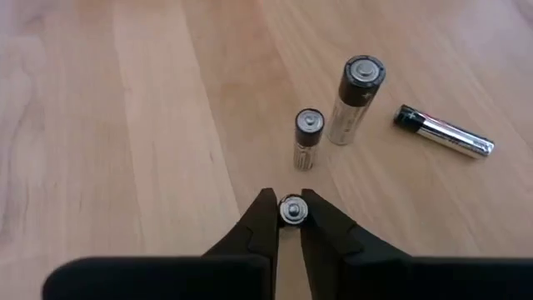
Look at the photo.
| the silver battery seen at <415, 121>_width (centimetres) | 1 |
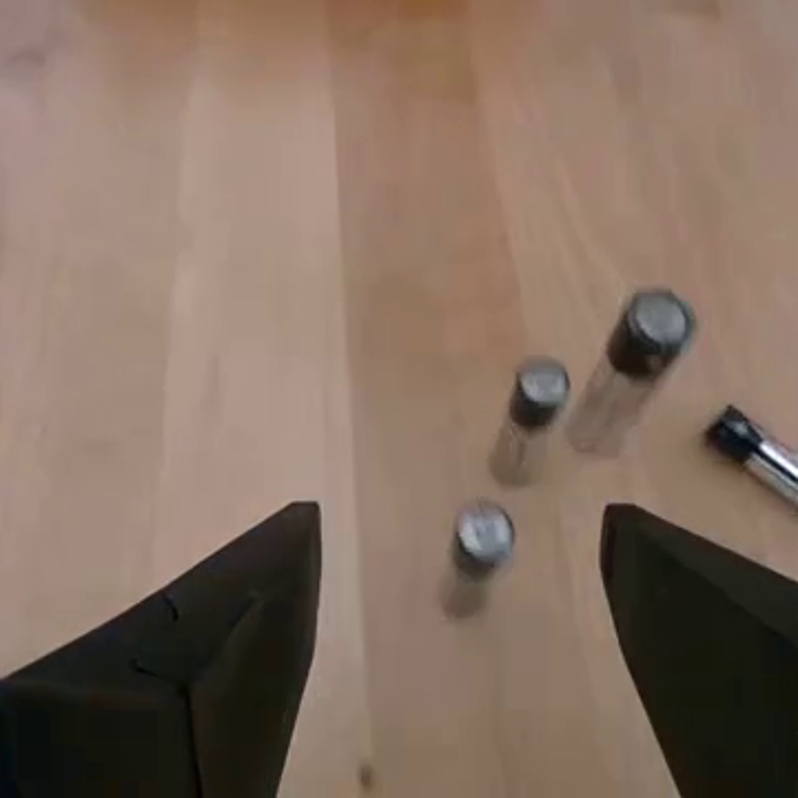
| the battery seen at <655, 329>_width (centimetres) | 1 |
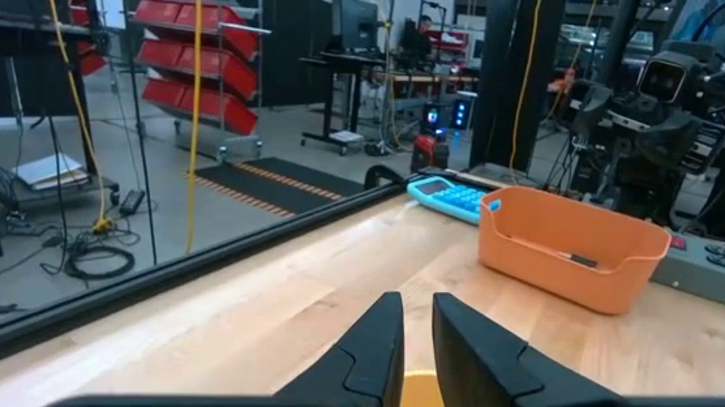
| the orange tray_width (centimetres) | 18 |
